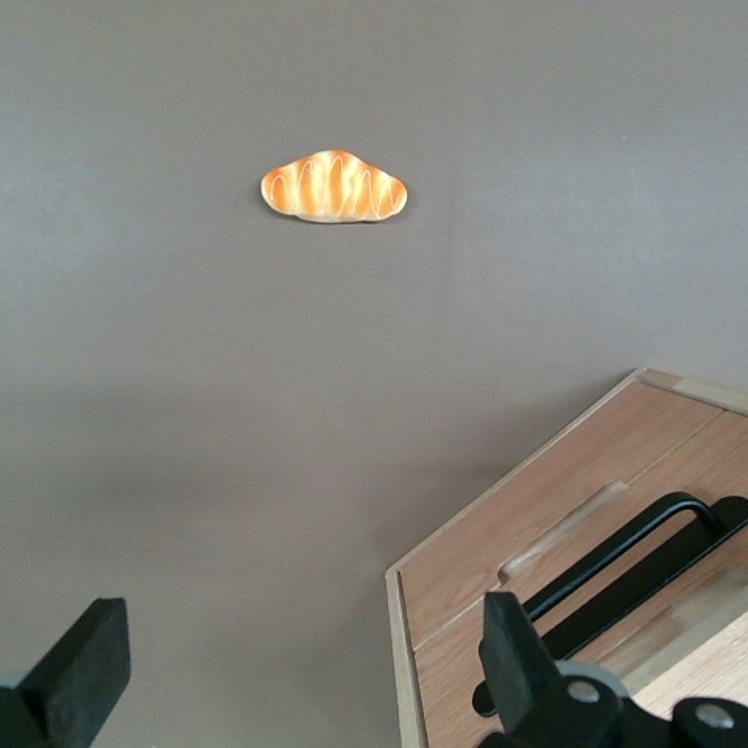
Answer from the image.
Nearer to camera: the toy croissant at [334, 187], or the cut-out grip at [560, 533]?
cut-out grip

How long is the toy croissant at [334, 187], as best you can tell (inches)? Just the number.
5.3

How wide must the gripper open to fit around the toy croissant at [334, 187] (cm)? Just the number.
6.5

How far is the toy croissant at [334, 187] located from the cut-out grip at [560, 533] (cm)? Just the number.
35.4

